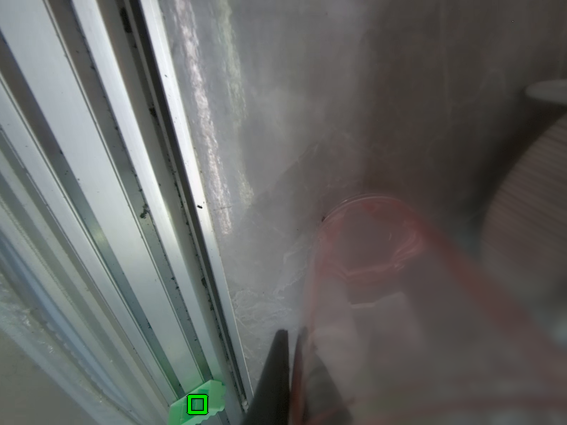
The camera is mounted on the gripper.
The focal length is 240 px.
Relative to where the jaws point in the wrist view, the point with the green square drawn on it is 6 inches down.
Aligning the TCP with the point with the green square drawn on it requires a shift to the left.
